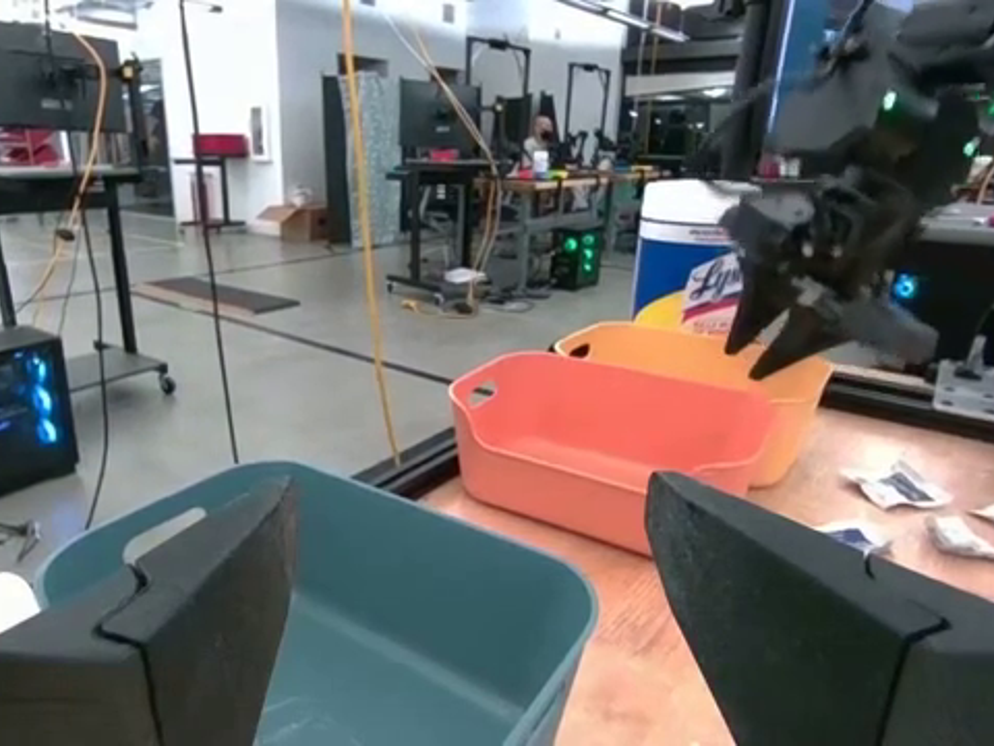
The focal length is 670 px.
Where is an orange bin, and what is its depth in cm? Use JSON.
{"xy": [572, 425], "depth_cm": 56.1}
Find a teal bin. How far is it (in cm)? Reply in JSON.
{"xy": [444, 618], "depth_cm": 31.7}
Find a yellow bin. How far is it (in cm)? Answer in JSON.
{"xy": [674, 353], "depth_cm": 63.2}
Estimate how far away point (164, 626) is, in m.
0.062
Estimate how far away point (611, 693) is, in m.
0.319
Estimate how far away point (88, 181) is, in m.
2.267
